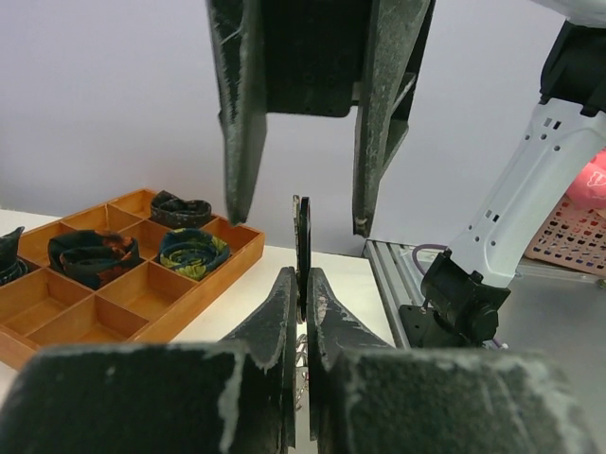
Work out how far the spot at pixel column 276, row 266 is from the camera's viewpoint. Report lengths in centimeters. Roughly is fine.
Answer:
About 63cm.
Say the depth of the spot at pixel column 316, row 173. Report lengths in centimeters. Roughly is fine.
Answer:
About 69cm.
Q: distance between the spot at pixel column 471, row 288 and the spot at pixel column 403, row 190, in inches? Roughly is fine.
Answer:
About 13in.
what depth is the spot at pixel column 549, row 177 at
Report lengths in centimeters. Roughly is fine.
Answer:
About 36cm.
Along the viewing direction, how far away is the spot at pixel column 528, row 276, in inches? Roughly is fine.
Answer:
About 29in.
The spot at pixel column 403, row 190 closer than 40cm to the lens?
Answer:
No.
